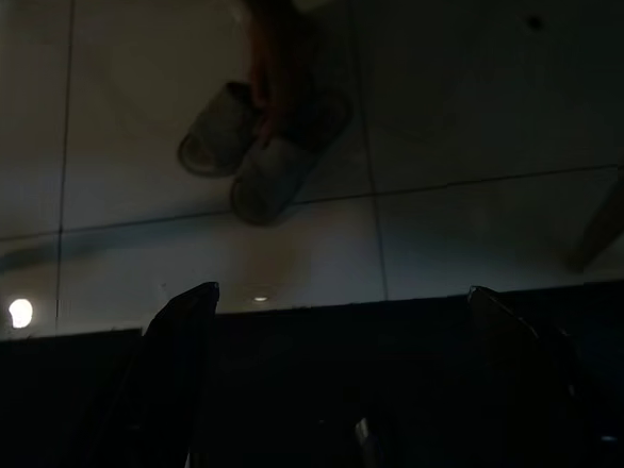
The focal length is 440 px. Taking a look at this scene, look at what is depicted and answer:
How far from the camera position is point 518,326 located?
0.288 ft

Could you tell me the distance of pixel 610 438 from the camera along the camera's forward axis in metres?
0.07

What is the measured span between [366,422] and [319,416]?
0.04 meters

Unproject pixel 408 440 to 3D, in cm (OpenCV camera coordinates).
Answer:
(8.4, 18.0, 37.8)

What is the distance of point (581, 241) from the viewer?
1.335ft

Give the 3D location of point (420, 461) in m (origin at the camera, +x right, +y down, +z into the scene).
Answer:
(0.093, 0.196, 0.373)

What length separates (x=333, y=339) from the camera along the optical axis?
408 millimetres

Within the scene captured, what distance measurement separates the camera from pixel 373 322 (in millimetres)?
409

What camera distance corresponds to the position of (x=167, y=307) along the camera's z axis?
0.315ft

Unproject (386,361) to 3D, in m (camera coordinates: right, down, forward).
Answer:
(0.068, 0.116, 0.396)

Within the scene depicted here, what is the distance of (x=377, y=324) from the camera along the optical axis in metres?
0.41

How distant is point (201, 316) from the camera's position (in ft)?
0.32

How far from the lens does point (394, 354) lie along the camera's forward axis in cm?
39.7
